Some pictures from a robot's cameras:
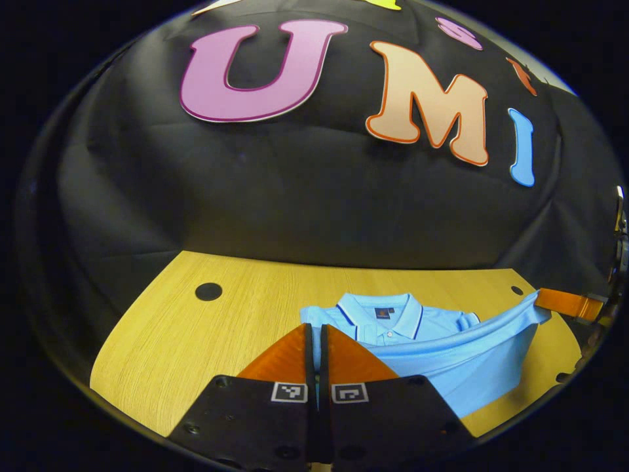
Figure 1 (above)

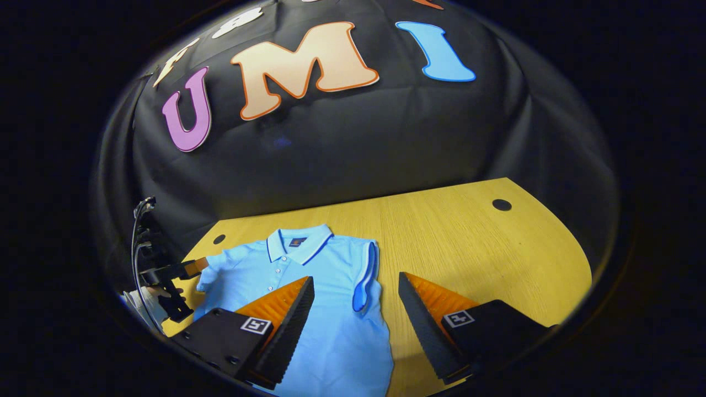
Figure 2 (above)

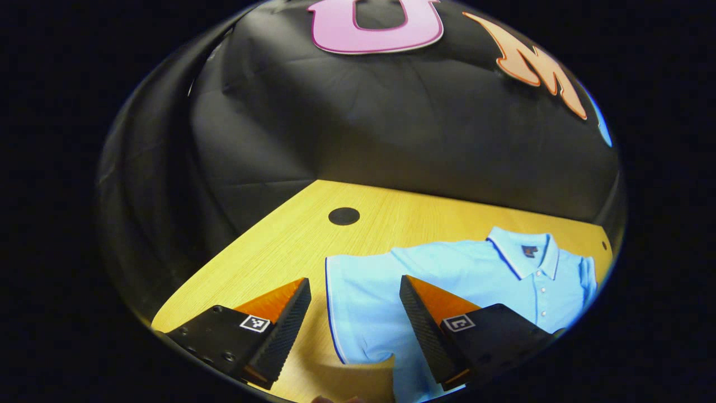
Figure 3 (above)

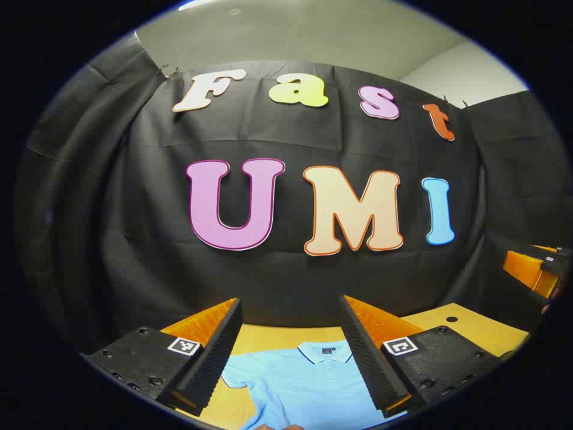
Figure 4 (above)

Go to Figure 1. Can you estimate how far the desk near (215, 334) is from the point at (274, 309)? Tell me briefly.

Roughly 112 millimetres.

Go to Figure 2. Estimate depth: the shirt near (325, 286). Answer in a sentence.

The camera is 258 millimetres from the shirt near (325, 286).

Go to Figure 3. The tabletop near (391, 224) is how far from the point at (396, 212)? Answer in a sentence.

They're about 36 millimetres apart.

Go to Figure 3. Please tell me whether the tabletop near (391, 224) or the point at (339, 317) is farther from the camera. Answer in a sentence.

The farther one is the tabletop near (391, 224).

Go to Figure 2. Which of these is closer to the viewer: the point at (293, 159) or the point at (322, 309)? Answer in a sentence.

The point at (322, 309) is nearer the lens.

